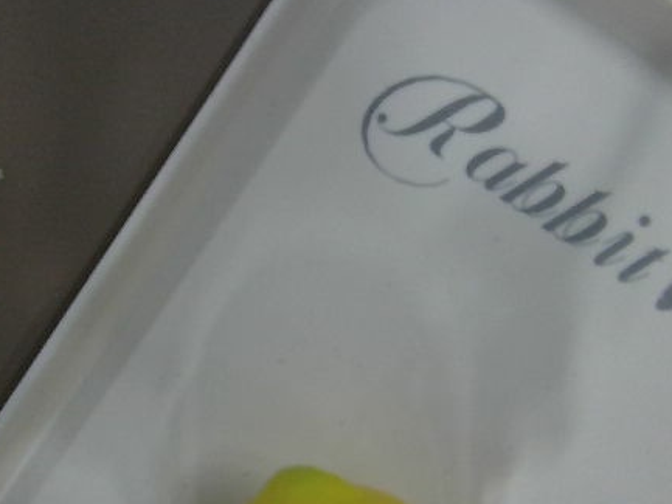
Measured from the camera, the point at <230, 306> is 16.8 centimeters away.
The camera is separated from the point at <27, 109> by 16.5 centimeters.
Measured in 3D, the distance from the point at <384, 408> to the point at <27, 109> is 11.0 centimeters.
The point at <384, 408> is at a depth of 17.1 centimeters.
